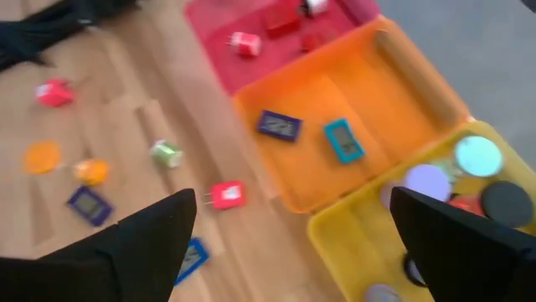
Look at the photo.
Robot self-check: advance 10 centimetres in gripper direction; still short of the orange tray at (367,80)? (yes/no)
yes
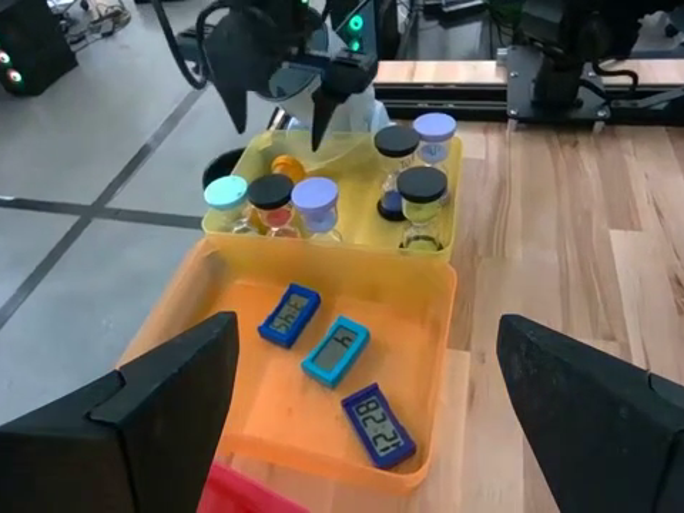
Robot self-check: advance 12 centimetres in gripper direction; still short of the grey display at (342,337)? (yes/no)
yes
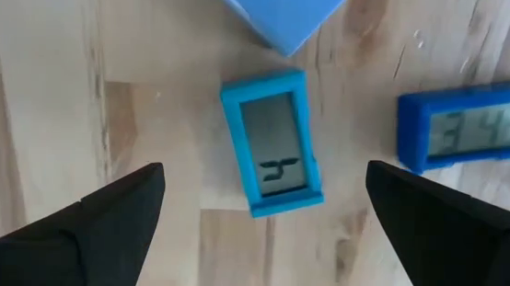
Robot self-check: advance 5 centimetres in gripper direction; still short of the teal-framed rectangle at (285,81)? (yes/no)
no
